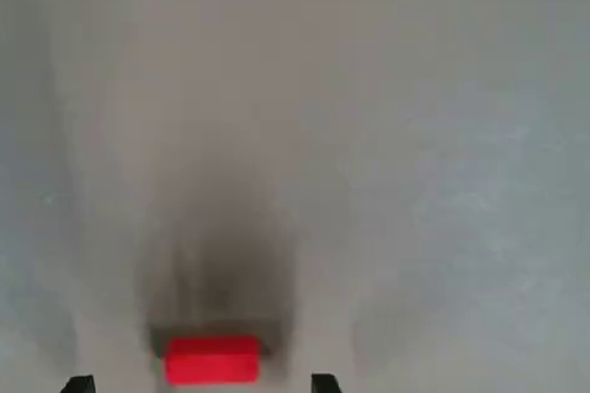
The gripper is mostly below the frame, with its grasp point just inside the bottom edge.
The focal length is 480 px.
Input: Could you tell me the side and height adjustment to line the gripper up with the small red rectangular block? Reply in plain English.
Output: The horizontal and vertical correction to target the small red rectangular block is 0.0 in right and 0.3 in up.
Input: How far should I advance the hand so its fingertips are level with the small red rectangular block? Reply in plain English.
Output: For the fingertips to be even with the small red rectangular block, the arm must advance 0.2 in.
